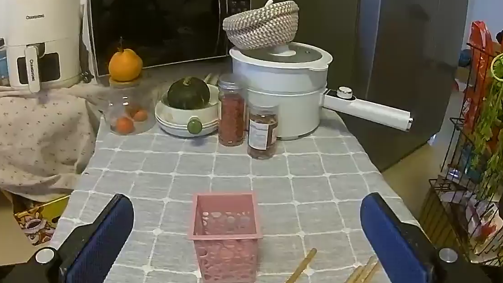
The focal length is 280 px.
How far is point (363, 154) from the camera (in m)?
0.591
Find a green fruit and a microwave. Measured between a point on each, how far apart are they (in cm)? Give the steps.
Green fruit: at (186, 94), depth ≈ 63.3 cm
Microwave: at (169, 16), depth ≈ 68.4 cm
Difference in the image plane ≈ 22.5 cm
Depth difference = 68.4 - 63.3 = 5.1 cm
Total distance = sqrt(difference in the image plane^2 + depth difference^2) = sqrt(22.5^2 + 5.1^2) = 23.1 cm
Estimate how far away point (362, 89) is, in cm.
73.5
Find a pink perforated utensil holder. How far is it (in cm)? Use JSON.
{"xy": [237, 255], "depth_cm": 28.8}
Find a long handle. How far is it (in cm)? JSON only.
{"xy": [30, 52], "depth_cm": 52.5}
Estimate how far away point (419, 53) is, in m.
0.818
